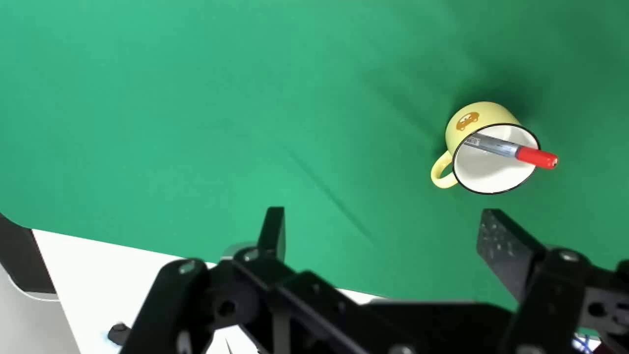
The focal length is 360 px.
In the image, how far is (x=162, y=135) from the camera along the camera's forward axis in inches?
22.03

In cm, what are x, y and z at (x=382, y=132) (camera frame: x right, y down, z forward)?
(9.4, -6.7, 51.4)

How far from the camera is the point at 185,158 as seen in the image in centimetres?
57.8

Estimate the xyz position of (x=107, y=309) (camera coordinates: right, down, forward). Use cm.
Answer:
(-49.2, 30.9, 85.1)

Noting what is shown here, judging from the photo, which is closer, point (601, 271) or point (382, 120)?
point (601, 271)

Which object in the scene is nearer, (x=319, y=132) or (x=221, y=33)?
(x=221, y=33)

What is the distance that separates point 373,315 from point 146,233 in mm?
697

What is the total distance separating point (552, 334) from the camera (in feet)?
0.248

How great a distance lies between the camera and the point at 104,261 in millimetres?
752

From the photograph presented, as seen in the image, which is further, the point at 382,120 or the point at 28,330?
the point at 28,330

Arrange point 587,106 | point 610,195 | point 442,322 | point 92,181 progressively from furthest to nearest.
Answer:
point 92,181
point 610,195
point 587,106
point 442,322

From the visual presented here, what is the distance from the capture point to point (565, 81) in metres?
0.448

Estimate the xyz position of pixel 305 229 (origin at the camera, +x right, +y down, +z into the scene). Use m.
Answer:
(-0.019, 0.090, 0.634)

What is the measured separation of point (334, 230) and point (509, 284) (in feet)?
1.623

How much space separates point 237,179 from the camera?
59.0 centimetres

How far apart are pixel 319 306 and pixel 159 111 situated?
0.524m

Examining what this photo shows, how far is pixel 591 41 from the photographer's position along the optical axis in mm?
420

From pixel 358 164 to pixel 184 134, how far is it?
0.271m

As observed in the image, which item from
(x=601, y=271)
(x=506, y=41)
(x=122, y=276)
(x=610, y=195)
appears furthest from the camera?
(x=122, y=276)

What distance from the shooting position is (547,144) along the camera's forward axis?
1.626 feet

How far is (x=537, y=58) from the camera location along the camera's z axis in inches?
17.23

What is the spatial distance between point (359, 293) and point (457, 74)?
1.485 ft

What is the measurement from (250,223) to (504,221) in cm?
53.8
